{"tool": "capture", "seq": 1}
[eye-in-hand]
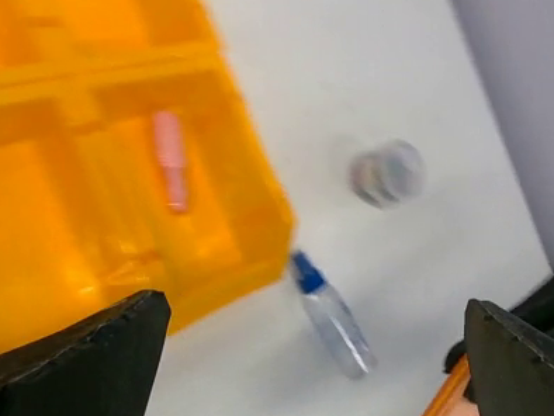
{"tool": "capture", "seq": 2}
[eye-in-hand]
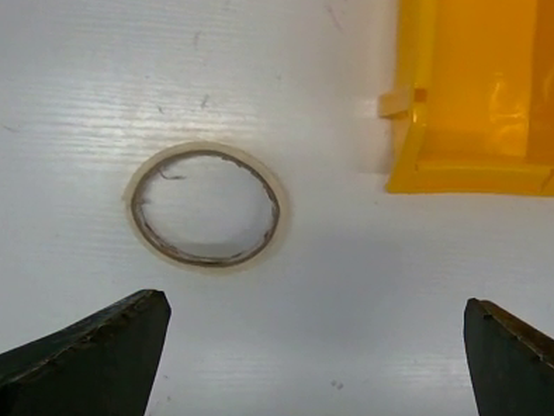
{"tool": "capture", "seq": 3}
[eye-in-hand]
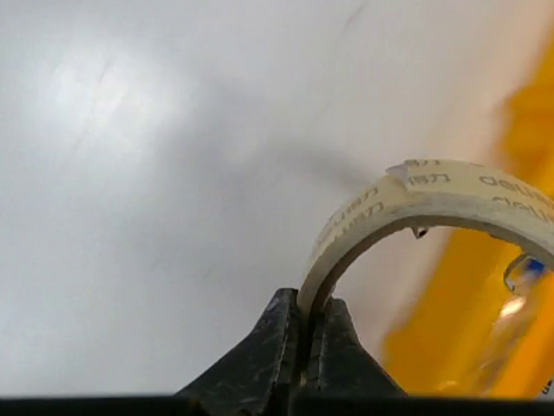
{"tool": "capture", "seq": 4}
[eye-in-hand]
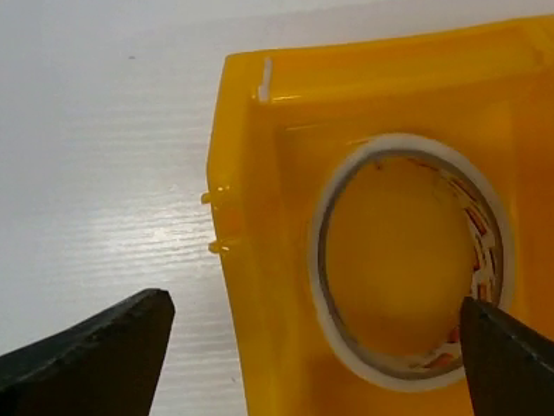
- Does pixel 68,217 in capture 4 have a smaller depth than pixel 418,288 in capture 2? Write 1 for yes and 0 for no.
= 1
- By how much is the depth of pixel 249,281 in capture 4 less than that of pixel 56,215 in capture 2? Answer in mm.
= 199
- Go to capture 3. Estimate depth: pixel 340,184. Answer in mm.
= 303
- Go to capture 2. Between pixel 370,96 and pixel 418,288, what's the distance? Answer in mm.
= 137
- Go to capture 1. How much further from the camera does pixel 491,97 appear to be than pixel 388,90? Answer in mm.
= 153
